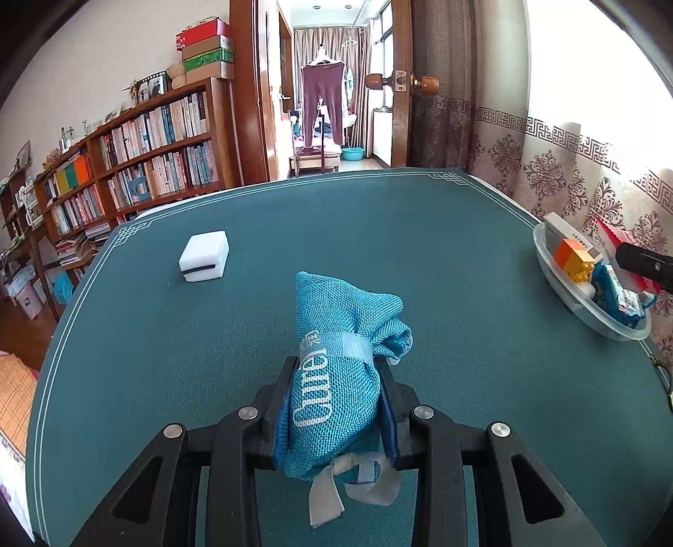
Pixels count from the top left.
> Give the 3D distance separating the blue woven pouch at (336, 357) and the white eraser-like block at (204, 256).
19.9 cm
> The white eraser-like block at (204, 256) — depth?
23.2 cm
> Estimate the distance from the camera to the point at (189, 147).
91.5 cm
